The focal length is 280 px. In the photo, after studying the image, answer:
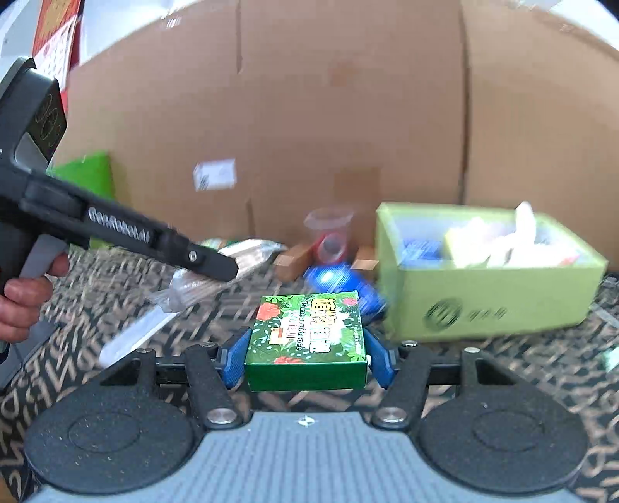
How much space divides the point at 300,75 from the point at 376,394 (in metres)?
0.405

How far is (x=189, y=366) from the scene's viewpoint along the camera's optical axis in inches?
2.99

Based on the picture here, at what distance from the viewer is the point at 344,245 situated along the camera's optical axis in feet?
1.333

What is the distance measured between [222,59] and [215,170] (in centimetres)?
19.1

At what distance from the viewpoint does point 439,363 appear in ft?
0.263

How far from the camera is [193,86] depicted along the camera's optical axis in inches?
15.29

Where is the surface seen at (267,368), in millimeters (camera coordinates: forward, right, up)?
(102, -15, -40)

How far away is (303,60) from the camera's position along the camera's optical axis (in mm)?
339

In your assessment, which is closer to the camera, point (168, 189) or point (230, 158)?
point (230, 158)

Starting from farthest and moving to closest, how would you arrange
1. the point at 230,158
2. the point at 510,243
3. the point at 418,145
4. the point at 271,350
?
the point at 230,158 > the point at 418,145 > the point at 510,243 > the point at 271,350

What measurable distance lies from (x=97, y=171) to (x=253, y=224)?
373mm

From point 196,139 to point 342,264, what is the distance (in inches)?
12.53

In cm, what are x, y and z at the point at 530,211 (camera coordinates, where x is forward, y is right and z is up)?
(31.3, 32.1, 7.2)

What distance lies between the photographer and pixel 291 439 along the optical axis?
0.048m

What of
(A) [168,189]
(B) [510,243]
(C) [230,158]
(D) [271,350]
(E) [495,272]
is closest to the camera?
(D) [271,350]

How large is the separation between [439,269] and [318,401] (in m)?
0.145

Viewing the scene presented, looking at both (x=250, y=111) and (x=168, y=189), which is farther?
(x=168, y=189)

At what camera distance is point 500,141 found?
0.316 metres

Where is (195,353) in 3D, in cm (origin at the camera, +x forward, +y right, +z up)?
(8.5, -3.6, -3.0)

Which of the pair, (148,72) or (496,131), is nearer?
(496,131)

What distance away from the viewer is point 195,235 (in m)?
0.513

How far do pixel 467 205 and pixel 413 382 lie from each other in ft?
1.268

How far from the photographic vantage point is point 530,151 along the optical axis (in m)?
0.304
